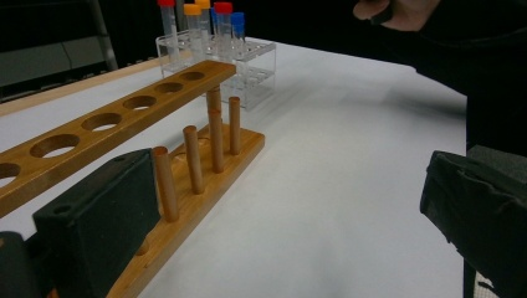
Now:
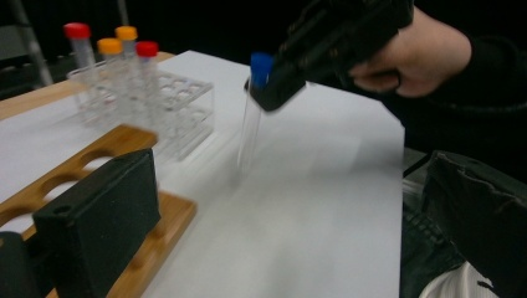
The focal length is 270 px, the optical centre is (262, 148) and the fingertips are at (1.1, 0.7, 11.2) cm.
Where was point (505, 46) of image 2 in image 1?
out of view
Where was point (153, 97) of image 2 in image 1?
[225, 52]
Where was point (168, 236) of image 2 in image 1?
[242, 156]
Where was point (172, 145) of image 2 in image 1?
[240, 95]
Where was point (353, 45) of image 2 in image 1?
out of view
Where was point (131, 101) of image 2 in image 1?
[206, 55]
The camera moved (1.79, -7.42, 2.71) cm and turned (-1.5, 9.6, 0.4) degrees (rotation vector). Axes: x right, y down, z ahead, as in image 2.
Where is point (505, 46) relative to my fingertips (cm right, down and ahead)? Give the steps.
In image 1: out of view, so can't triangulate
Estimated depth ~ 23.5 cm
Right of the camera ~ 21.3 cm
Down from the camera ~ -9.0 cm
Offset = (right, down, depth) - fingertips = (21.3, -9.0, 23.5) - (1.1, 0.7, 11.2) = (20.2, -9.7, 12.3) cm
Would closing now pinch that exact spot? no
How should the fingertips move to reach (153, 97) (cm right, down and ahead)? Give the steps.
In image 1: (225, 52)
Lens distortion: small
With the camera's turn undone = (225, 52) rotated by (1.5, -9.6, -0.4) degrees = (176, 40)
Parallax in y = 40 - 97 = -57 px
Pixels from centre = 40 - 148 = -108 px
Depth = (focal length * move down - pixels from centre * move ahead) / parallax = (270 * (-7.42) - (-108) * 2.71) / (-57) = (-2003.4 - (-292.68)) / (-57) = -1710.72 / (-57) = 30.0 cm
Right of the camera = (x - centre x) * depth / focal length = (153 - 262) * 30.0 / 270 = -12.1 cm
Down from the camera = (y - centre y) * depth / focal length = (97 - 148) * 30.0 / 270 = -5.7 cm
Offset = (right, down, depth) - fingertips = (-12.1, -5.7, 30.0) - (1.1, 0.7, 11.2) = (-13.2, -6.4, 18.8) cm
Would closing now pinch that exact spot? no
